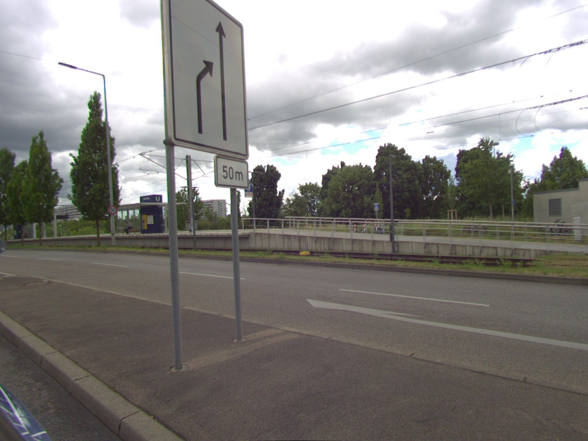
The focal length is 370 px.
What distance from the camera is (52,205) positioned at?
3242 centimetres

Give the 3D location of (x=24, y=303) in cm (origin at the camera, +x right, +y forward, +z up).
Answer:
(-484, 668, -145)

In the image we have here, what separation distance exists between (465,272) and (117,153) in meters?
25.9

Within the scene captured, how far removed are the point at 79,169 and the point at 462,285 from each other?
85.0 ft

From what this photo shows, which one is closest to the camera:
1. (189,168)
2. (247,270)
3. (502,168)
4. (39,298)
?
(39,298)

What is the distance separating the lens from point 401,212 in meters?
45.1

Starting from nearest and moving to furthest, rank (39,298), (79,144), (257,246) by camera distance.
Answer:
1. (39,298)
2. (257,246)
3. (79,144)

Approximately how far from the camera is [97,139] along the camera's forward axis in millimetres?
25832

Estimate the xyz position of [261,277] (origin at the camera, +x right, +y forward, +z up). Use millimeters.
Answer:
(-900, 10334, -1561)

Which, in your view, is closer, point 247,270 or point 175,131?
point 175,131

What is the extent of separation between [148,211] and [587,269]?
3335 centimetres

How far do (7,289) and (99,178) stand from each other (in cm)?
1883

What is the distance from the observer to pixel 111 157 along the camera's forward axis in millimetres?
27158

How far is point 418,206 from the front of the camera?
146 feet

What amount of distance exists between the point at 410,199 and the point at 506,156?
17703 mm

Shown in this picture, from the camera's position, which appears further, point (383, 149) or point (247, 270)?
point (383, 149)

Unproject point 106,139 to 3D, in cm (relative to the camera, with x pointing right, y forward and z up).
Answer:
(-1326, 2610, 559)

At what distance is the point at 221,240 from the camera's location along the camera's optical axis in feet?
85.2

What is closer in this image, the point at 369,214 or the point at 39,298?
the point at 39,298

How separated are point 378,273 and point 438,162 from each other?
41350 mm

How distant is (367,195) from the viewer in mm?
46755

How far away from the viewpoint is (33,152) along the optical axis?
107ft

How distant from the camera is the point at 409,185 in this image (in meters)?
43.2
